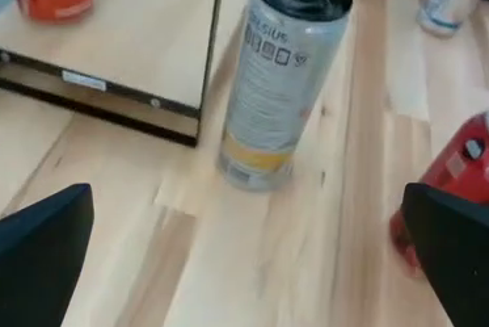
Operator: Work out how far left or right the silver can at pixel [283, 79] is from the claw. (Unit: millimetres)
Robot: Close to 32mm to the right.
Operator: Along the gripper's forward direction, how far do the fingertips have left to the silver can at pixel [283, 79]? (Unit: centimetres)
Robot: Roughly 14.3cm ahead of the tips.
